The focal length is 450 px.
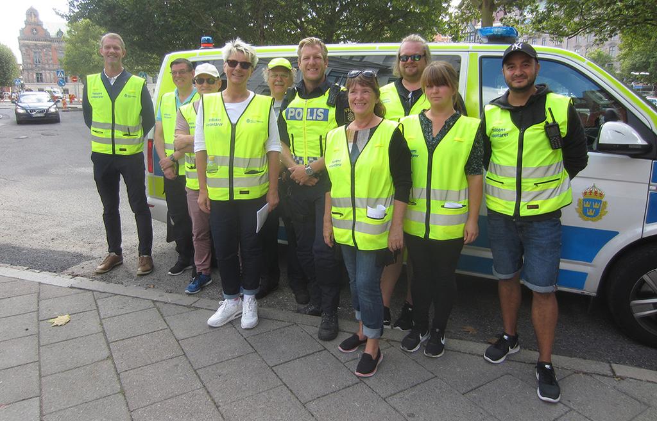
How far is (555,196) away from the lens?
249 cm

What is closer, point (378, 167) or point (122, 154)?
point (378, 167)

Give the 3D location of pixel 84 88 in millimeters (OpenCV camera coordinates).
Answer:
(-2259, -1131, 4184)

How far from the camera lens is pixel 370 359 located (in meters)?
2.75

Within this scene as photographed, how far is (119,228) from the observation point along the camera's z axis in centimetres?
451

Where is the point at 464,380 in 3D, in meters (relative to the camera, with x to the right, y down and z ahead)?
(0.80, 1.00, 2.67)

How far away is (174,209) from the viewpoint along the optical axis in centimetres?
425

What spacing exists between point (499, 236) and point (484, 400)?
93cm

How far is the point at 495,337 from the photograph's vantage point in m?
3.23

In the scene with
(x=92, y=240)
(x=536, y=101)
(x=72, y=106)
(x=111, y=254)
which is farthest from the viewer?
(x=72, y=106)

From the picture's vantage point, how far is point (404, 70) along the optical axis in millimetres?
3039

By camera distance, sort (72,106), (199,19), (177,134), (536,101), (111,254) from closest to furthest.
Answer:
(536,101) → (177,134) → (111,254) → (199,19) → (72,106)

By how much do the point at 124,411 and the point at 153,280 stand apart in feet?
6.62

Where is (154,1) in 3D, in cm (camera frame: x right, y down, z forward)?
(-538, -647, 1400)

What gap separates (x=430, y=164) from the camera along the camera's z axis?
259 cm

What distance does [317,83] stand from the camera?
3.12 m

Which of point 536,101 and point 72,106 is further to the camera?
point 72,106

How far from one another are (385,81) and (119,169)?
261 centimetres

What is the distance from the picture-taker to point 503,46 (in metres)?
3.24

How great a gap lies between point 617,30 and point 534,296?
1610 cm

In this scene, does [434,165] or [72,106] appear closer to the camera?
[434,165]

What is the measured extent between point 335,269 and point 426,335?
30.5 inches

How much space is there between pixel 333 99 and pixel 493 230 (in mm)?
1351
